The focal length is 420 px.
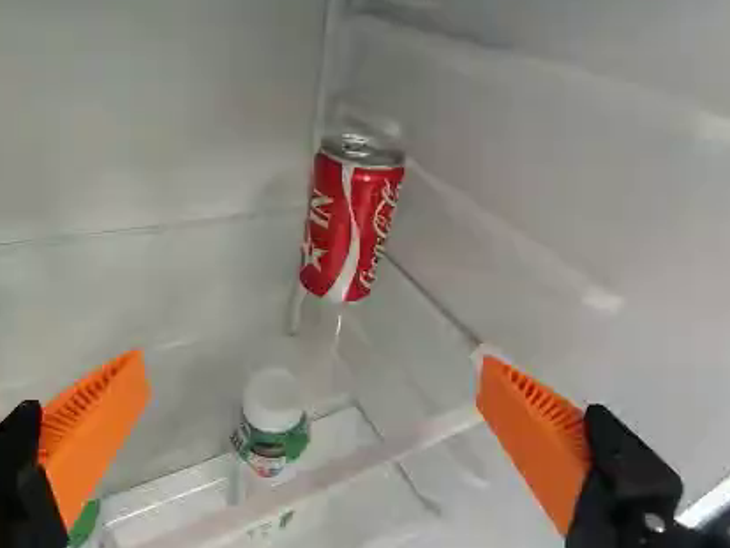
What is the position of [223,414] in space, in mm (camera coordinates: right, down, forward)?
(-132, 131, 378)

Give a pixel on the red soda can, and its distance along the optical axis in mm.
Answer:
[350, 221], 254 mm

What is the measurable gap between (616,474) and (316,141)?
332 millimetres

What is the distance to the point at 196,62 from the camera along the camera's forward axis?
0.290m

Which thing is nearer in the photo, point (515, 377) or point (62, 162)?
point (515, 377)

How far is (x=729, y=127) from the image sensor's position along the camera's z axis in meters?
0.169

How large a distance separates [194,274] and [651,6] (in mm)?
356

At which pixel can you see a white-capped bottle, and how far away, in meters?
(272, 423), 0.252 meters

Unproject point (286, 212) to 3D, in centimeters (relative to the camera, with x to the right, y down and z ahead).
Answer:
(-7.7, -5.9, 40.1)

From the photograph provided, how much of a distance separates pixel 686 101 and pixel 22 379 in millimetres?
480

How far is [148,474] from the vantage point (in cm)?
33.1

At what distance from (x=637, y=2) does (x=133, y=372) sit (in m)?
0.254

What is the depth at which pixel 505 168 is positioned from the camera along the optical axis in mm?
249

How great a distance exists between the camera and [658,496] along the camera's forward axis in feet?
0.352

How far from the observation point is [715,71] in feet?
0.553

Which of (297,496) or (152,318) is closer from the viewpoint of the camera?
(297,496)

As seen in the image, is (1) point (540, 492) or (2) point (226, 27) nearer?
(1) point (540, 492)

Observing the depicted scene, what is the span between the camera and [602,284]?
21.9 cm

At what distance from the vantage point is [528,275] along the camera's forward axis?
25.1cm
